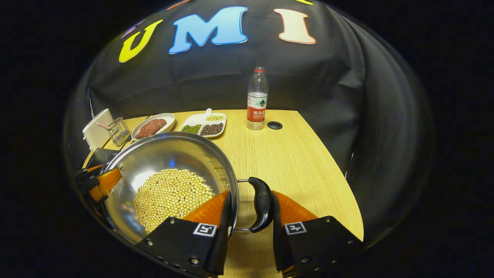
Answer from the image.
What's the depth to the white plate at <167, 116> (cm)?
48.6 cm.
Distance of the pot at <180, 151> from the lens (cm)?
22.1 cm.
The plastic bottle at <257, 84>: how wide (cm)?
5.7 cm.
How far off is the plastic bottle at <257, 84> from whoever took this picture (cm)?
31.7 cm.
